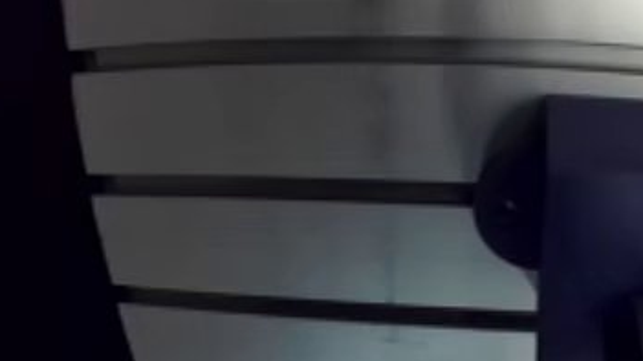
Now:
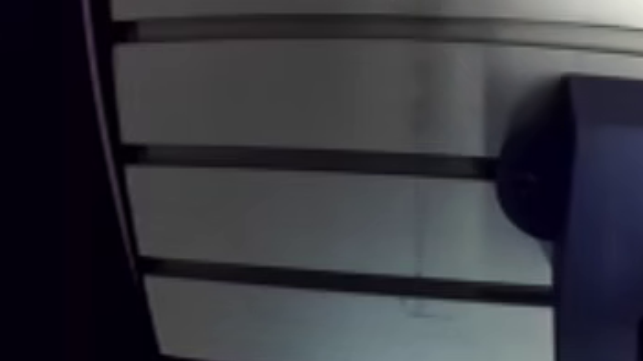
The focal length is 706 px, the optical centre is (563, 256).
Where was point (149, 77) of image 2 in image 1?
[108, 107]
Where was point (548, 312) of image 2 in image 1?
[531, 337]
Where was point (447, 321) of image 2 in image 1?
[423, 347]
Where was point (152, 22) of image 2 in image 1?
[110, 51]
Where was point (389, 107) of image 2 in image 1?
[351, 133]
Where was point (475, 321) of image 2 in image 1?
[451, 347]
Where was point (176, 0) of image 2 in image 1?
[130, 28]
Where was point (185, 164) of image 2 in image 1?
[151, 193]
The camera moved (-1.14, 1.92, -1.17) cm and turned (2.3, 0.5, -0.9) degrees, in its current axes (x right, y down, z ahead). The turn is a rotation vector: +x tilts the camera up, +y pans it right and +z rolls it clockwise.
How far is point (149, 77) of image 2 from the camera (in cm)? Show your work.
Match in image 1: (108, 107)
Lens distortion: too large to triangulate
Depth by eye ≈ 23.0 cm
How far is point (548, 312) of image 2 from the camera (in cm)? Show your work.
Match in image 1: (531, 337)
Lens distortion: small
With the camera's turn undone = (531, 337) rotated by (-2.3, -0.5, 0.9) degrees = (523, 365)
Disparity in y = 365 - 312 = 53 px
Pixels from centre = 365 - 256 = 109 px
Depth = (focal length · move down - pixels from centre · move ahead) / disparity = (706 · 1.92 - 109 · (-1.17)) / 53 = (1355.52 - (-127.53)) / 53 = 1483.05 / 53 = 28.0 cm
